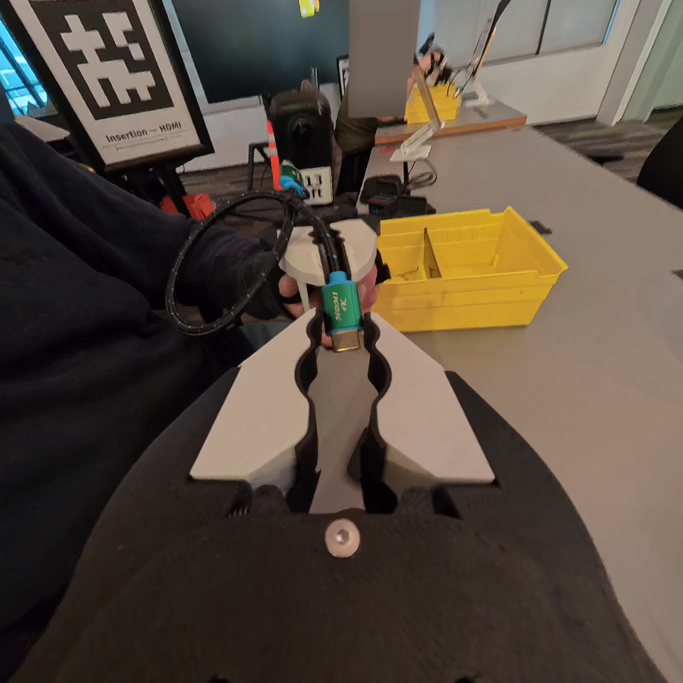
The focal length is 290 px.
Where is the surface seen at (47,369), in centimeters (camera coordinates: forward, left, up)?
(23.3, 23.9, -2.2)

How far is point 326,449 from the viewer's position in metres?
0.338

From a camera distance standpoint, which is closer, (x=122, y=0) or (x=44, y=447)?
(x=44, y=447)

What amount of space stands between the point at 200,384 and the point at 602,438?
457 mm

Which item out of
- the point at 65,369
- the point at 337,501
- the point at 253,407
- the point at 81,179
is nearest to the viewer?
the point at 253,407

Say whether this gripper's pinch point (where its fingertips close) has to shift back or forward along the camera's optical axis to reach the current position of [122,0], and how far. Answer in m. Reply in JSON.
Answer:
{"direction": "forward", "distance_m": 0.345}

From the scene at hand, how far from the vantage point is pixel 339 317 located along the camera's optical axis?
0.143 metres

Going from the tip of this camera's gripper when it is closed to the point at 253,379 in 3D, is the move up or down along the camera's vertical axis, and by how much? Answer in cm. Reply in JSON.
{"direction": "down", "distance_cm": 2.7}

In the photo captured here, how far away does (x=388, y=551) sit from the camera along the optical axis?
4.8cm

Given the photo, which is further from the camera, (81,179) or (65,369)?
(81,179)

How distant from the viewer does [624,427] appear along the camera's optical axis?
31.0 centimetres

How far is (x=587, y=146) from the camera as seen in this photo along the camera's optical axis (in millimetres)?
3098

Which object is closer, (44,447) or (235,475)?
(235,475)

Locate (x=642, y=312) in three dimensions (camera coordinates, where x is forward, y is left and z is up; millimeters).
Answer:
(426, -447, 43)

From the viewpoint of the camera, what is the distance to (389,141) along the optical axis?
154.5cm

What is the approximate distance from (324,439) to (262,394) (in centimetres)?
28.3

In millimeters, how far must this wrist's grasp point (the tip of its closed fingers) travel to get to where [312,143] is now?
161

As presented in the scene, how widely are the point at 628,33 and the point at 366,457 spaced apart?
5.645 meters

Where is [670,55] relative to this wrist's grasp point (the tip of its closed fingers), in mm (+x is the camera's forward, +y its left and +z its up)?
(2922, -3528, 3052)

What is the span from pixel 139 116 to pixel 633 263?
98.9 cm

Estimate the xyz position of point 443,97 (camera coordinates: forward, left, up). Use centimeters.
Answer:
(153.7, -54.5, 131.0)

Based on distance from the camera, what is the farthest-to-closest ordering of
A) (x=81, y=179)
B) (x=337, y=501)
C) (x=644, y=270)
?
(x=644, y=270), (x=81, y=179), (x=337, y=501)

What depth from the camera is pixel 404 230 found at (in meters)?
0.540

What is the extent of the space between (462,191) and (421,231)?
49.4 centimetres

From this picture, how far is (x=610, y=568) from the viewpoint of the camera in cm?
23.1

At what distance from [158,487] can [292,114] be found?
0.807ft

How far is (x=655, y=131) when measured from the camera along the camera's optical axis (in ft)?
10.186
